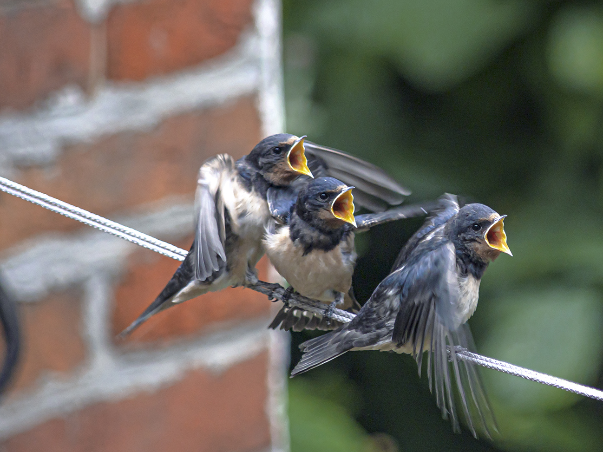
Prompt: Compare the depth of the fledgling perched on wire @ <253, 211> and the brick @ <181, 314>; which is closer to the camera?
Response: fledgling perched on wire

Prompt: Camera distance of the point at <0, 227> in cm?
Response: 86.0

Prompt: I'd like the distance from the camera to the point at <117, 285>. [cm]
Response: 89.5

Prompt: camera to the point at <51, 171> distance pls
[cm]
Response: 87.0

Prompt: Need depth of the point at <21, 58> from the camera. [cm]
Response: 85.5

